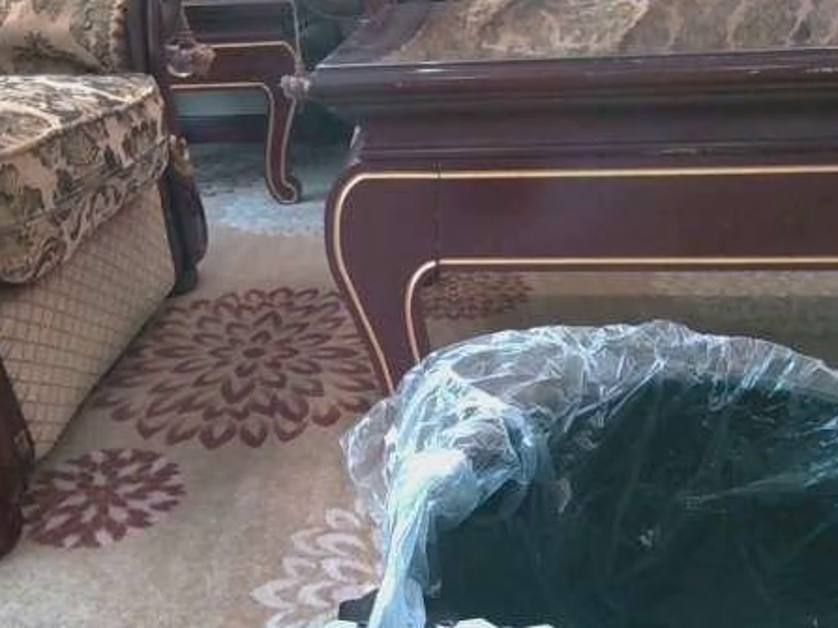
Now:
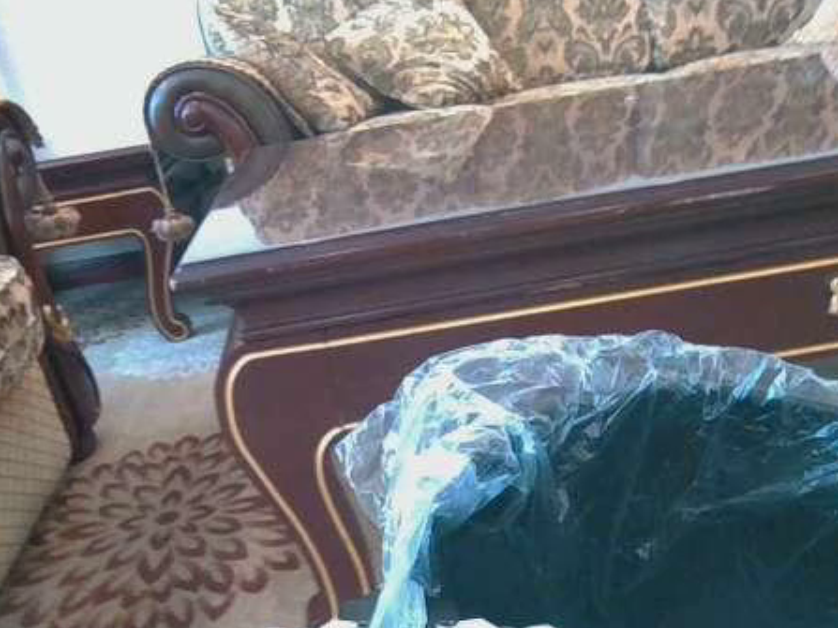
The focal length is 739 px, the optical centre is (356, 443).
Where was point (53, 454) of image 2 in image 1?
[159, 277]
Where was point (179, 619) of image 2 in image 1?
[253, 436]
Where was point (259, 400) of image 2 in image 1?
[364, 222]
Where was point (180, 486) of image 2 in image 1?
[270, 328]
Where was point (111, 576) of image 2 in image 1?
[197, 392]
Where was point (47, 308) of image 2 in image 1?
[173, 138]
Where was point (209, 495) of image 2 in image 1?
[295, 340]
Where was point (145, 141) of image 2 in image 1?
out of view
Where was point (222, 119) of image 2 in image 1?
out of view
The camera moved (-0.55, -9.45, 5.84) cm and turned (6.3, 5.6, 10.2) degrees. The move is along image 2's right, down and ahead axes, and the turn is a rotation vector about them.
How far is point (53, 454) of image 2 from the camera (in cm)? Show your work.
Match in image 1: (159, 277)
Lens distortion: small
Without the rotation = (159, 277) rotated by (-6.3, -5.6, -10.2) degrees = (64, 401)
Parallax in y = 401 - 454 = -53 px
Pixels from centre = 401 - 443 = -42 px
Depth = (focal length · move down - pixels from centre · move ahead) / parallax = (739 · (-9.45) - (-42) · 5.84) / (-53) = (-6983.55 - (-245.28)) / (-53) = -6738.27 / (-53) = 127.1 cm
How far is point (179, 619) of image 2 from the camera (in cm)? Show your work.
Match in image 1: (253, 436)
Lens distortion: small
Without the rotation = (253, 436) rotated by (-6.3, -5.6, -10.2) degrees = (185, 543)
Parallax in y = 543 - 619 = -76 px
Pixels from centre = 543 - 443 = 100 px
Depth = (focal length · move down - pixels from centre · move ahead) / parallax = (739 · (-9.45) - 100 · 5.84) / (-76) = (-6983.55 - 584) / (-76) = -7567.55 / (-76) = 99.6 cm
